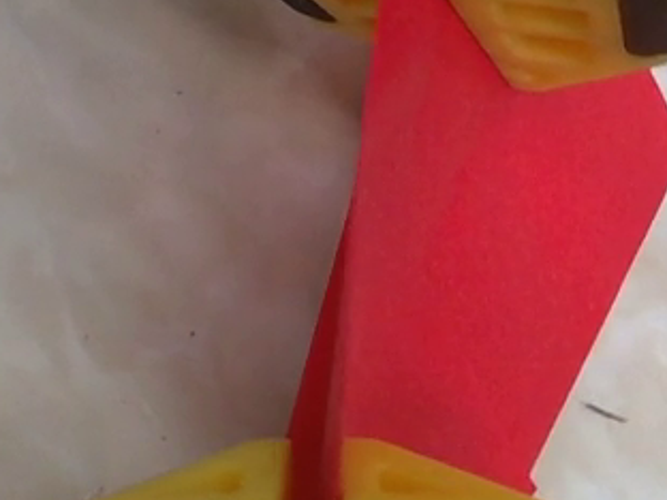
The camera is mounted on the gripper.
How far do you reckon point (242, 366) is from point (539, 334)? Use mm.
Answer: 51 millimeters
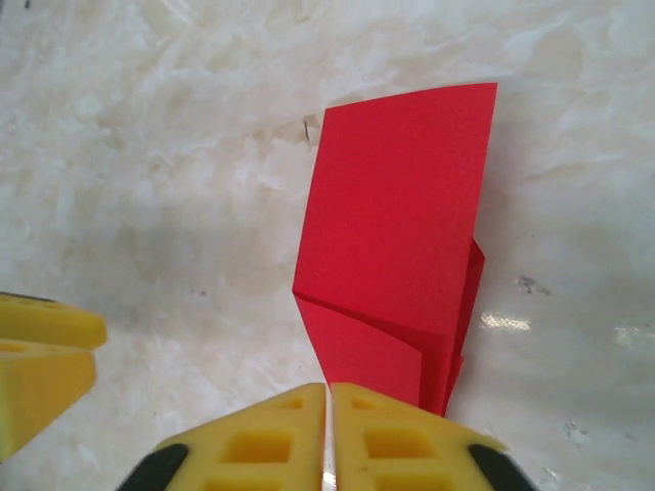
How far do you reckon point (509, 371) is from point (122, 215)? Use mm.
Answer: 273 millimeters
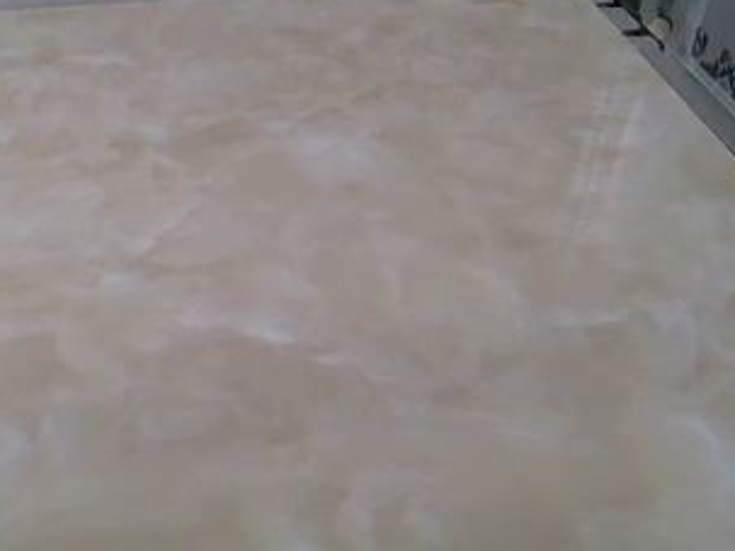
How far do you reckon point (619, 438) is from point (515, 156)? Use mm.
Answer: 127 millimeters
